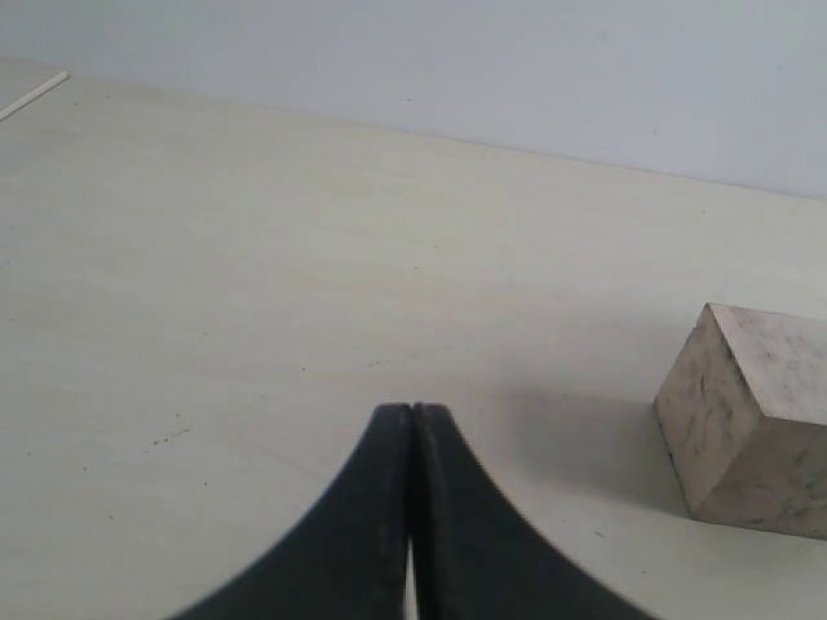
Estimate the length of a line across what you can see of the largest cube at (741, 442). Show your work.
Actual span ≈ 10.4 cm
Opposite edges: (741, 309), (741, 526)
Span in pixels = 526 − 309 = 217 px
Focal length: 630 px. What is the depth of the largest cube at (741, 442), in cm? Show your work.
Depth = focal length × actual span ÷ span in pixels = 630 × 10.4 ÷ 217 = 30.2 cm
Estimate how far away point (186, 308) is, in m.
0.395
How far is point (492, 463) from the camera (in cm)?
32.6
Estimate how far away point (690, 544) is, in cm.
29.9
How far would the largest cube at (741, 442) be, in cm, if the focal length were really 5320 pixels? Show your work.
Depth = focal length × actual span ÷ span in pixels = 5320 × 10.4 ÷ 217 = 255.0 cm
